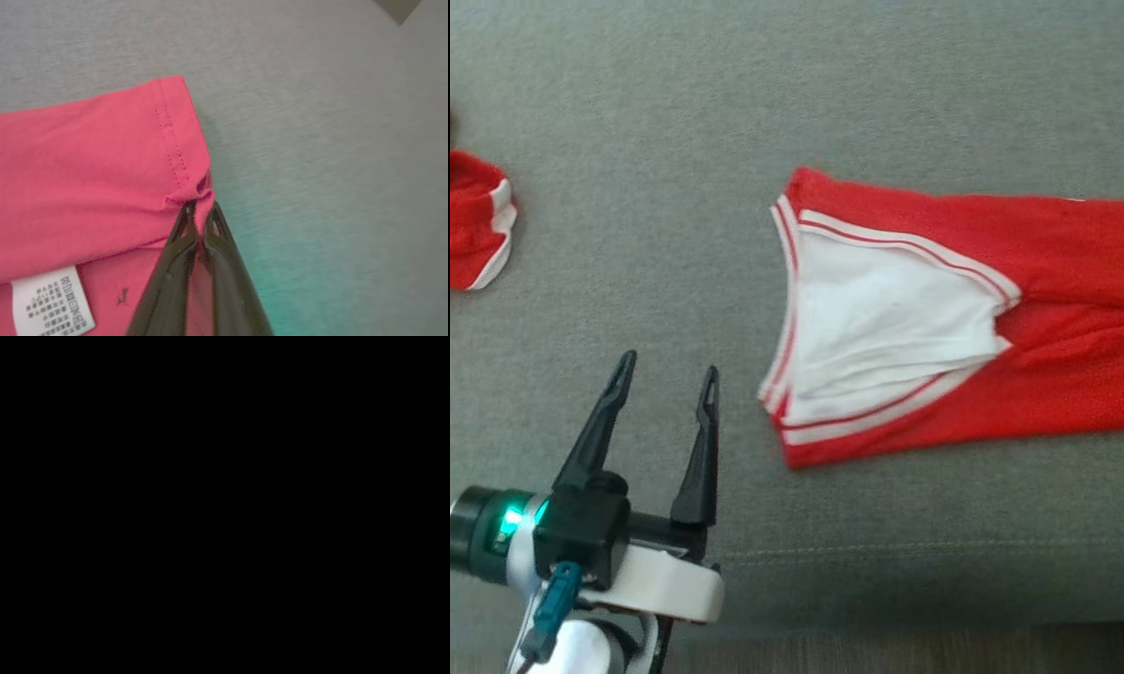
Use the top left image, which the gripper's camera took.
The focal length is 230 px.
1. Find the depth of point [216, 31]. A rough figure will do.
19 centimeters
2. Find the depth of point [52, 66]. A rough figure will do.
15 centimeters
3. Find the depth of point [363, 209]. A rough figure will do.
15 centimeters
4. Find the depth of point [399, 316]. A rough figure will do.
13 centimeters
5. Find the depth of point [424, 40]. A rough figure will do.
25 centimeters
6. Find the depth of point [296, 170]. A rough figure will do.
15 centimeters
